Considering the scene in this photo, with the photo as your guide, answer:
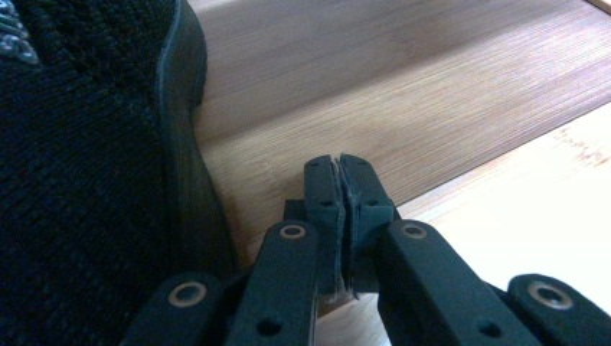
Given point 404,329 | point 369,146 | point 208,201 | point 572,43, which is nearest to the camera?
point 404,329

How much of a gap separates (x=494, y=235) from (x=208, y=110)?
12.7 cm

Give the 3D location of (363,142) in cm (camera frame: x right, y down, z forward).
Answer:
(2.4, -1.3, 13.1)

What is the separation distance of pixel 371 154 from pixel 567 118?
0.285 ft

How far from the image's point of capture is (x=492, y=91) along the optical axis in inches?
5.58

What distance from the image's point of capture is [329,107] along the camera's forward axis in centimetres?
14.1

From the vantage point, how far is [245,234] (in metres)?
0.111

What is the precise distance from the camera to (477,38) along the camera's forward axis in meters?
0.160

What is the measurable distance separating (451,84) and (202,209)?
0.123 metres

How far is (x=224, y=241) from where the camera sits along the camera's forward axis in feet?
0.322

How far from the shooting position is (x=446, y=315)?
0.154ft

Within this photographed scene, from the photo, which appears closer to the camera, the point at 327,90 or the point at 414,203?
the point at 414,203

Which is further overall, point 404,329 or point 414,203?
point 414,203

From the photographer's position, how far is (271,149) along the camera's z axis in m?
0.131

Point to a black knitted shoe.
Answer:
(87,179)

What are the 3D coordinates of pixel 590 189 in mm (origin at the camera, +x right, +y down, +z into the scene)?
(108, 6, 118)

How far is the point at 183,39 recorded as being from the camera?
5.06 inches

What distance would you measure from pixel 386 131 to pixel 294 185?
0.151 feet
